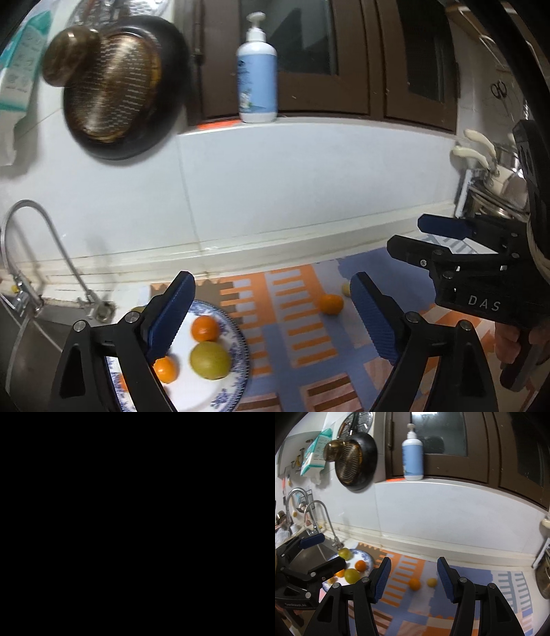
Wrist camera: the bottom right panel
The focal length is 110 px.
Roughly how much farther back than the surface at (464,471) is the plate at (368,558)?
71 millimetres
Roughly how much farther back than the surface at (472,573) is the surface at (352,521)?
157 millimetres
Roughly how much farther back than the surface at (476,592) is the surface at (395,498)?
257 millimetres
Roughly how much farther back than the surface at (486,496) is the surface at (464,527)?
68 millimetres
